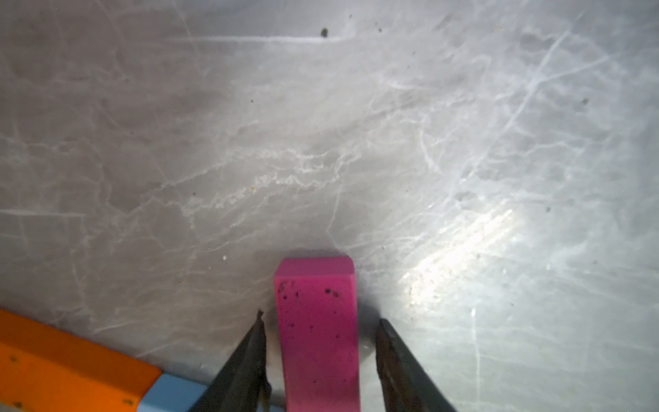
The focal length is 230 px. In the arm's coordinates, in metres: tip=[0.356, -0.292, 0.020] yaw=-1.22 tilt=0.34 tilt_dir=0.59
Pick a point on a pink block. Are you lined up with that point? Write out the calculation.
Pink block: pixel (315, 285)
Spot straight below the gripper: (323, 333)
Offset right in the image ≈ -0.002 m
Offset up in the image ≈ 0.026 m
Image right, in the arm's axes = (cos(yaw), sin(yaw)) = (cos(-1.22), sin(-1.22)) = (0.344, -0.939)
Image up, in the arm's axes = (-sin(yaw), cos(yaw)) = (0.939, 0.344)
Move = offset right * image right + offset up * image up = -0.002 * (0.344, -0.939) + 0.026 * (0.939, 0.344) = (0.024, 0.011) m
Goal = tip + move = (0.356, -0.292) + (0.024, 0.011) = (0.380, -0.281) m
Distance to move = sqrt(0.024^2 + 0.011^2) = 0.026 m
Lined up (within 0.02 m)? 0.026 >= 0.02, so no
